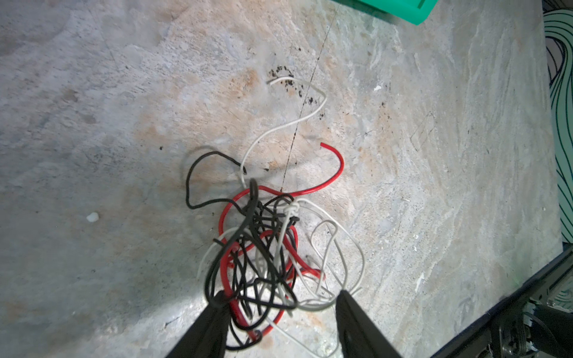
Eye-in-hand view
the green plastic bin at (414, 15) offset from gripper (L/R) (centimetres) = right by 13
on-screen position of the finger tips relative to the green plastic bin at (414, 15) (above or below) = below
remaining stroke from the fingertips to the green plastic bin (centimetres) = 17
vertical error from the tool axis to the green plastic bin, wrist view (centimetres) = up by 14
